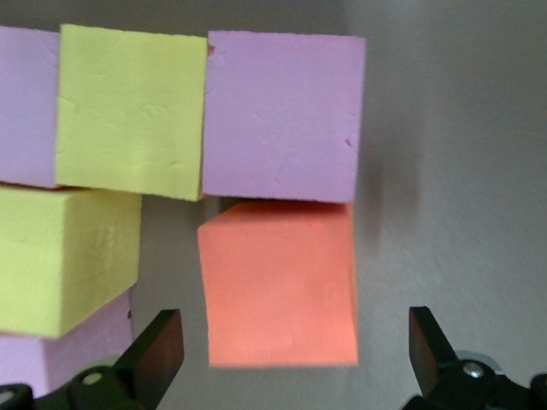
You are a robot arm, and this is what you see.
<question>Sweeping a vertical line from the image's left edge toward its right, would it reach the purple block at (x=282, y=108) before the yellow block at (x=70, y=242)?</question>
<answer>no</answer>
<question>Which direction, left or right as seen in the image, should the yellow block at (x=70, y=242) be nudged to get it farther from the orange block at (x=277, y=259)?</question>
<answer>left</answer>
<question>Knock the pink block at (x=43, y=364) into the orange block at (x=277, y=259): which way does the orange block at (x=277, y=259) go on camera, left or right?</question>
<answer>right</answer>
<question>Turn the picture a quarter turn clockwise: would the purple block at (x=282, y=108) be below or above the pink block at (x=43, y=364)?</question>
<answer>below</answer>
